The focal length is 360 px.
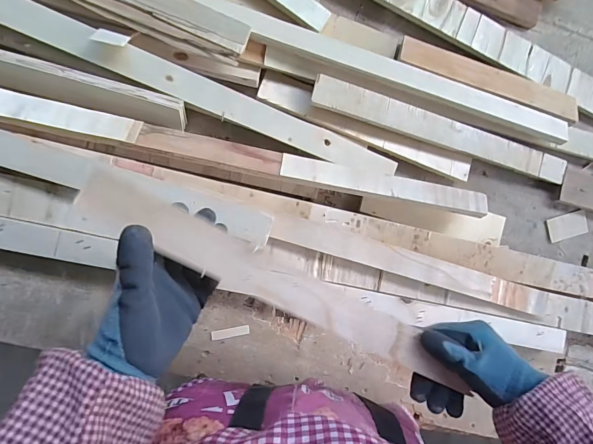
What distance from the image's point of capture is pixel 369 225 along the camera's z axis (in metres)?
0.507

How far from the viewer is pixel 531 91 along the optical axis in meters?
0.512

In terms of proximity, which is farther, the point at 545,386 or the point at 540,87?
the point at 540,87

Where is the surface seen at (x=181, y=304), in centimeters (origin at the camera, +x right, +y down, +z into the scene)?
(-10.3, 7.5, 34.2)

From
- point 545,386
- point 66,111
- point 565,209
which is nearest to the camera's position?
point 545,386

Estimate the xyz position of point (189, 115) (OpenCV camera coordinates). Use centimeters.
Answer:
(-14.4, -14.6, 51.2)

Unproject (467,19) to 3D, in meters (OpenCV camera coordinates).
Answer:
(0.257, -0.304, 0.511)

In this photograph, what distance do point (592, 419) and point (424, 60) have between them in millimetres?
462

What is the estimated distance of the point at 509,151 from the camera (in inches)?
20.28

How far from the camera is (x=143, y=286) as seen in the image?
283 mm

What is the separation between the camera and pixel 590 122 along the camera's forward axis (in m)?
0.550

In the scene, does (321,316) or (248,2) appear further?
(248,2)

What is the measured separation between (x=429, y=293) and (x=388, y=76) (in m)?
0.313

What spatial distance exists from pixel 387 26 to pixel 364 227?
1.004 feet

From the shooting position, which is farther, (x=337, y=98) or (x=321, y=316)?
(x=337, y=98)

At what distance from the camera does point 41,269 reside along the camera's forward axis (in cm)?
49.4

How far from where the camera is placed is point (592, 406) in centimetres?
29.1

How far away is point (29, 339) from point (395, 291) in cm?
48.3

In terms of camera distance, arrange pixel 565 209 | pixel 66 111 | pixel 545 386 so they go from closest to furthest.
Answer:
1. pixel 545 386
2. pixel 66 111
3. pixel 565 209

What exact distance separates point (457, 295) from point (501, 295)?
0.068m

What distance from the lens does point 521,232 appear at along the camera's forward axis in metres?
0.541

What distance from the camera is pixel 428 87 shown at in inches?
18.87

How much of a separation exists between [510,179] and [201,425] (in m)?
0.538
